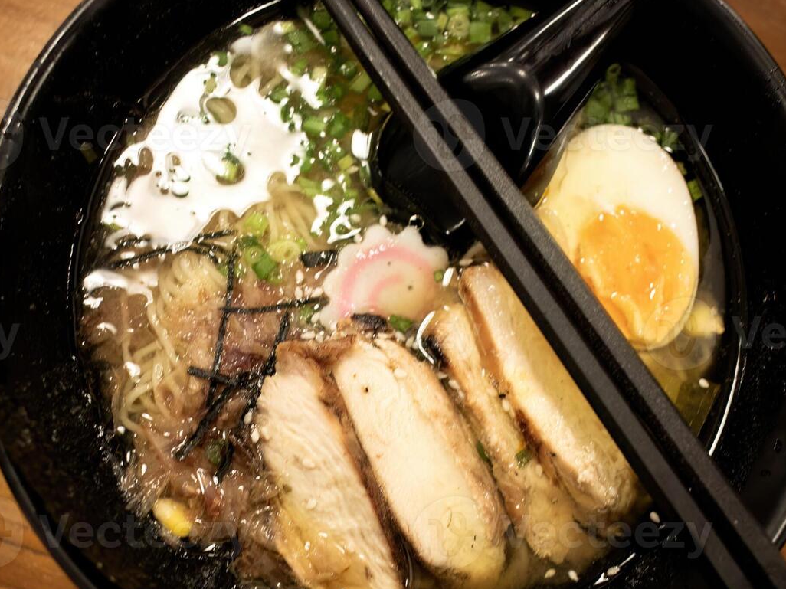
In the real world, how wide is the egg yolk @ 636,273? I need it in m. Around 0.024 m.
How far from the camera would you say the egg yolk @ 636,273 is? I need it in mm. Around 186 mm.
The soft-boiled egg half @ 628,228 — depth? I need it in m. Around 0.189 m.
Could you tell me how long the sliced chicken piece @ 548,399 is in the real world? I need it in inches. Around 2.7 in.
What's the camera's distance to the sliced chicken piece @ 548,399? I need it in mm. Around 183 mm.
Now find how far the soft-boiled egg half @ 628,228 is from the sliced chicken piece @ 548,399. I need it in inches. Around 1.8 in.
